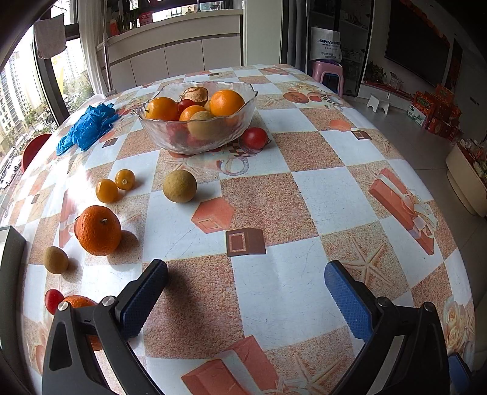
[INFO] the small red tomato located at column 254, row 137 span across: 24 mm
